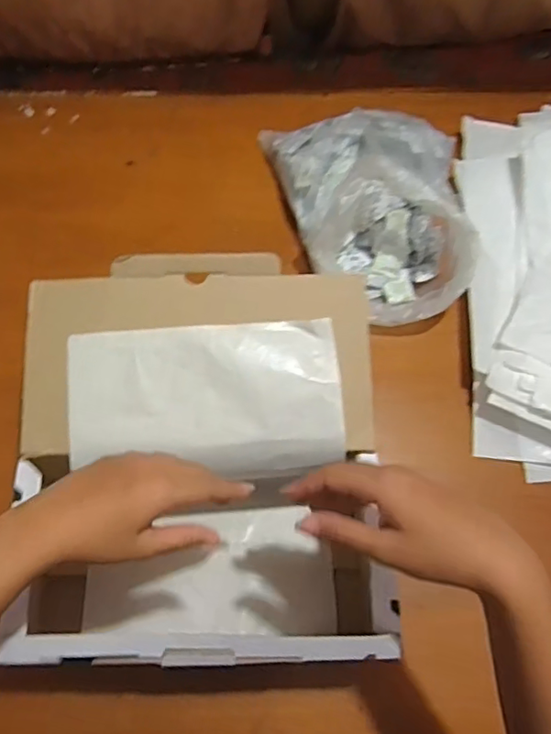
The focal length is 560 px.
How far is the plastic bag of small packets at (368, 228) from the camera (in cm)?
58.8
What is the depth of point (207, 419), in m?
0.429
